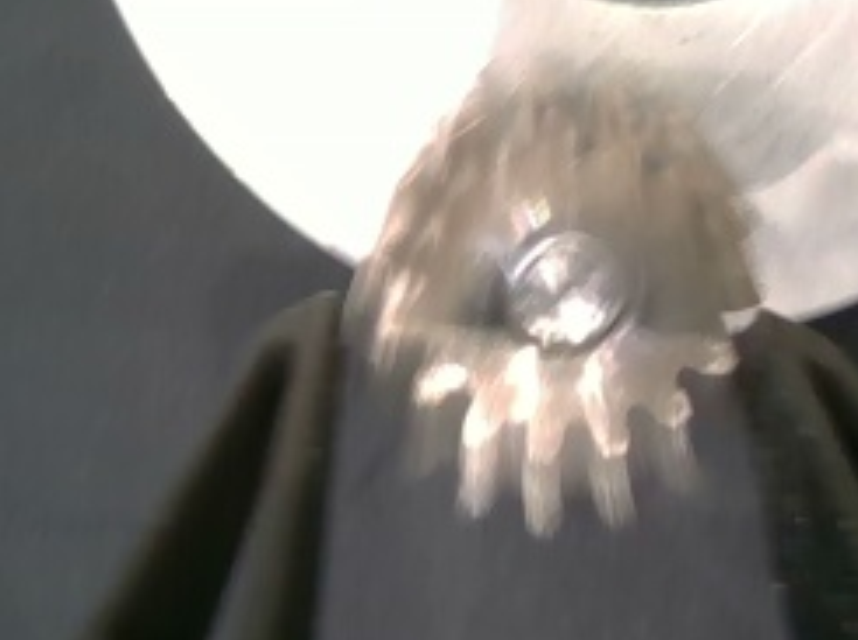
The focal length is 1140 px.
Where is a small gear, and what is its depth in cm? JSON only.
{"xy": [558, 285], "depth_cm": 12.3}
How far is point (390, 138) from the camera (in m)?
0.15
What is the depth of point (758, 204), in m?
0.15
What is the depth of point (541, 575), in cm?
18.1
